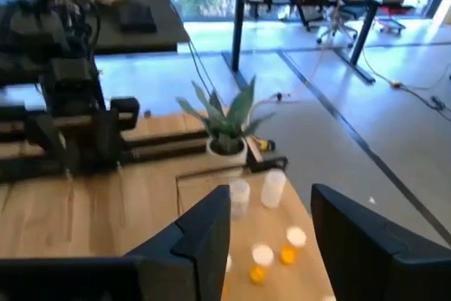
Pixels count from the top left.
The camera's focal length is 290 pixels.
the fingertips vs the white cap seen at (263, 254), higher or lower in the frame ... Higher.
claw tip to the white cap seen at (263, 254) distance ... 28 cm.
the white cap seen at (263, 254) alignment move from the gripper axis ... Right by 1 cm / down by 20 cm.
